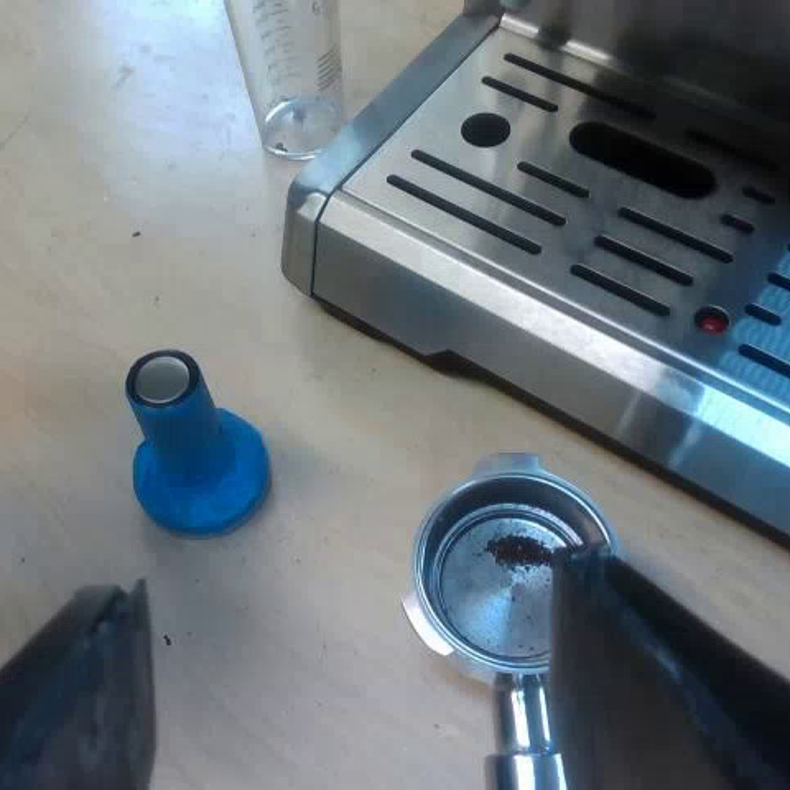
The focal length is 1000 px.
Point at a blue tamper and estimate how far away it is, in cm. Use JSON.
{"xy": [191, 453], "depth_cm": 34.3}
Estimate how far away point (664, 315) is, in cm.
33.6
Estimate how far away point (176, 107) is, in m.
0.497
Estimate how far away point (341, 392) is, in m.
0.398
